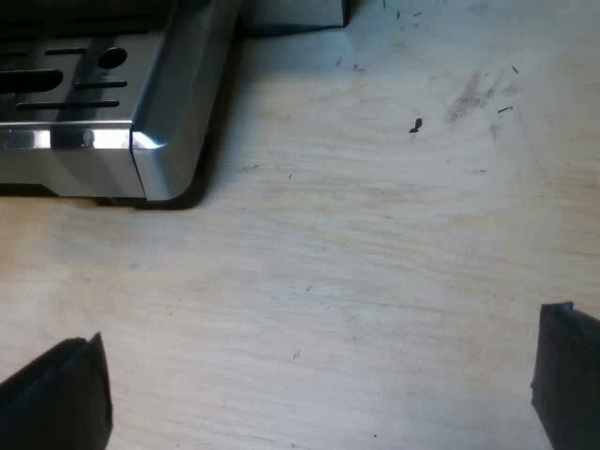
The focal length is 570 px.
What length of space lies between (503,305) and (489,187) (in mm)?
75

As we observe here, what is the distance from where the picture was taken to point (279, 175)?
359 mm

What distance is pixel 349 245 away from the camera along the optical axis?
1.062 feet

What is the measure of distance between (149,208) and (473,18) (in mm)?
263

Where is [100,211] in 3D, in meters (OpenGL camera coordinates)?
(-0.131, 0.015, -0.363)

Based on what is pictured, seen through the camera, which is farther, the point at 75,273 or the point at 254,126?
the point at 254,126

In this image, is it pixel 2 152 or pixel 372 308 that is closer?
pixel 372 308

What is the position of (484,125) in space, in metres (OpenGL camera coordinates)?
(0.109, 0.069, -0.358)

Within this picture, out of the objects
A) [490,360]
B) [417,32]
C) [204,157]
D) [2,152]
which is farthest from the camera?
[417,32]

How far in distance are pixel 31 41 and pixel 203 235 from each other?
17.6 centimetres

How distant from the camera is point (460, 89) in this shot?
0.377 metres

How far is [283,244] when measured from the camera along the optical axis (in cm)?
33.0

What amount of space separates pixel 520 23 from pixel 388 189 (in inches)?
6.64

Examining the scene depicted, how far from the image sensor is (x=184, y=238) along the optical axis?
0.343m

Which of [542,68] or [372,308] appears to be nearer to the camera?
[372,308]

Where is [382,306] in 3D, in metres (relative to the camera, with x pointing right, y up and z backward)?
(0.039, -0.037, -0.300)

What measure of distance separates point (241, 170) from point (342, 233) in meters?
0.084

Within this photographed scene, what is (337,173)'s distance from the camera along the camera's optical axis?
1.158ft

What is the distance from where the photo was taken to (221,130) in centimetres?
38.7

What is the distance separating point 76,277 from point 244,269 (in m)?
0.100

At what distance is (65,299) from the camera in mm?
330

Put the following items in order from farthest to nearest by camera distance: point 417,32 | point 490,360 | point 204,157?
point 417,32
point 204,157
point 490,360

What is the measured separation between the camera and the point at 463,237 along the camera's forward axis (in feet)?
1.037
